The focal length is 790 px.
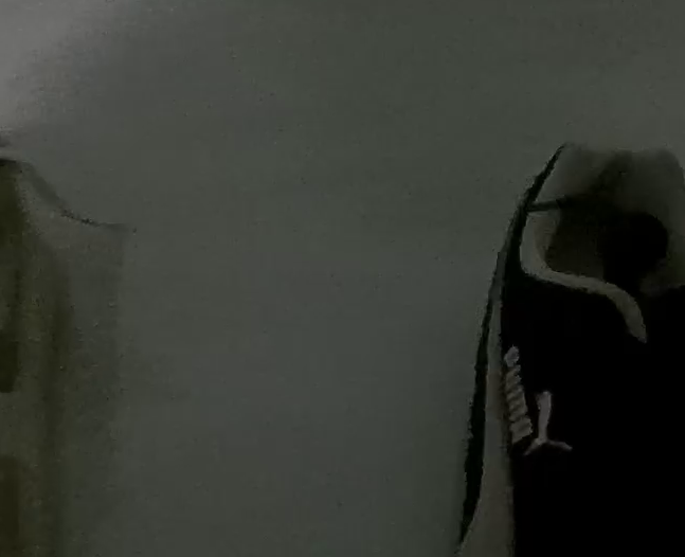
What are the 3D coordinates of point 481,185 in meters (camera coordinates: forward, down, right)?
(0.353, -0.043, 0.062)

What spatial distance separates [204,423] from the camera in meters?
0.272

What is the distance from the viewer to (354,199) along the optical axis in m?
0.350

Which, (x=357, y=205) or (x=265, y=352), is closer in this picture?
(x=265, y=352)

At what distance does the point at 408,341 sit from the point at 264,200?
102mm

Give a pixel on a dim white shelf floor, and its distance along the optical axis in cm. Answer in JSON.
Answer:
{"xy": [294, 287], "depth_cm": 31.4}

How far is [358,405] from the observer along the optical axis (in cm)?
27.5

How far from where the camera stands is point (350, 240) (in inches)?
13.01

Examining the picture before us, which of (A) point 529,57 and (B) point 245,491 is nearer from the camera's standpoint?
(B) point 245,491

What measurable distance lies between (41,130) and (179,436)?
0.221 metres

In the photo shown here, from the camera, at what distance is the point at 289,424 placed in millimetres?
270

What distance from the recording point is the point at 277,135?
0.385m

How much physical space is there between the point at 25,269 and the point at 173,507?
0.096 m

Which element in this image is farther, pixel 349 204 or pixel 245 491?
pixel 349 204

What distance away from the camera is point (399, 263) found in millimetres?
321

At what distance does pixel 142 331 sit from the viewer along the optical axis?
30.1 centimetres

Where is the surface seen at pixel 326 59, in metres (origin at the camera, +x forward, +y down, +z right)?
(0.433, -0.124, -0.010)

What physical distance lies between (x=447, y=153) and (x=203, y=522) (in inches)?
8.27
